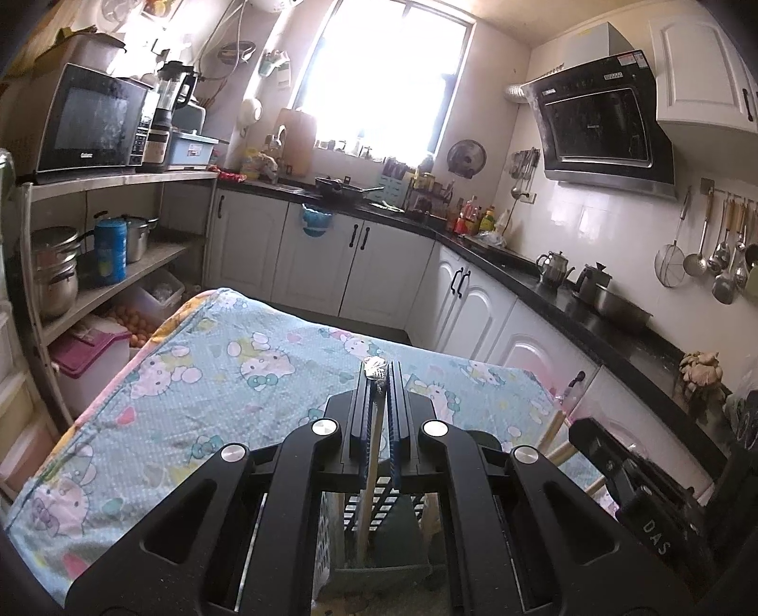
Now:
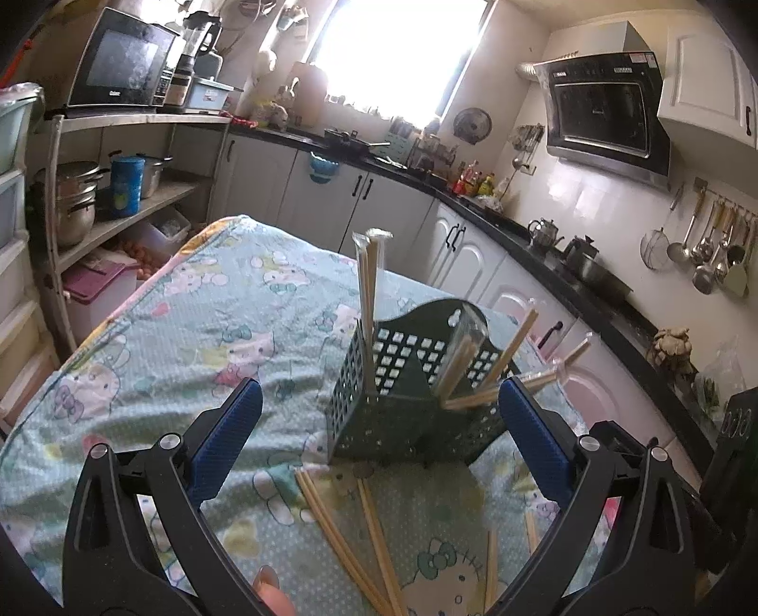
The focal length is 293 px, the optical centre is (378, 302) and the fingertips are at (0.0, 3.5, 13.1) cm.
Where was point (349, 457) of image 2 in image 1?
[339, 593]
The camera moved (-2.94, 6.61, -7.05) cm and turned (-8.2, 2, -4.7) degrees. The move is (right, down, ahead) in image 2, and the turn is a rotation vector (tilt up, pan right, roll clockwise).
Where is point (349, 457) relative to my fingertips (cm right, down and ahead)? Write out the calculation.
Match in image 1: (339, 593)
Lens distortion: too large to triangulate
Depth by eye ~ 24.9 cm
Right of the camera ~ -2.7 cm
Down from the camera ~ 14.7 cm
From the fingertips = (right, down, depth) - fingertips = (-2.7, 14.7, 24.9) - (0.0, 3.5, 13.1) = (-2.7, 11.2, 11.8) cm
Is that point where the fingertips would close? no
